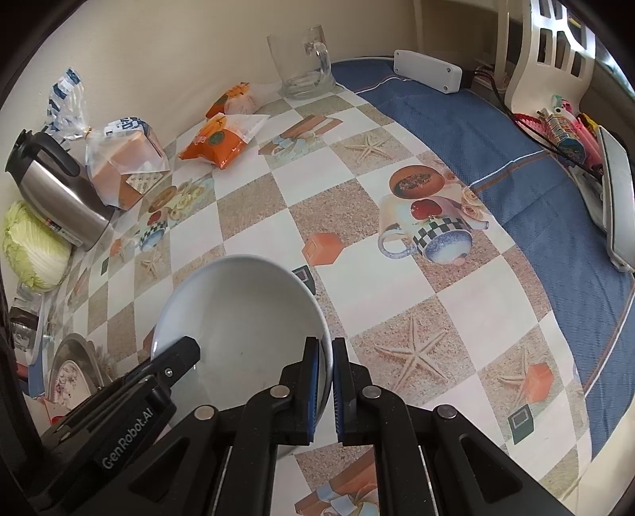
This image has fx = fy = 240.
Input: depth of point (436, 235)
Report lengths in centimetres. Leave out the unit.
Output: 16.9
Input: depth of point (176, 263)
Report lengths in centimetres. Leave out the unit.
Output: 21.5
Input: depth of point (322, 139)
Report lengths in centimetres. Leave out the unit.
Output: 23.7
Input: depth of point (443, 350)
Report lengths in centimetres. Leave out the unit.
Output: 13.8
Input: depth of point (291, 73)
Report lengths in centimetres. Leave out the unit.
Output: 27.7
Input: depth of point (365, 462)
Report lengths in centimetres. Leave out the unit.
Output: 12.2
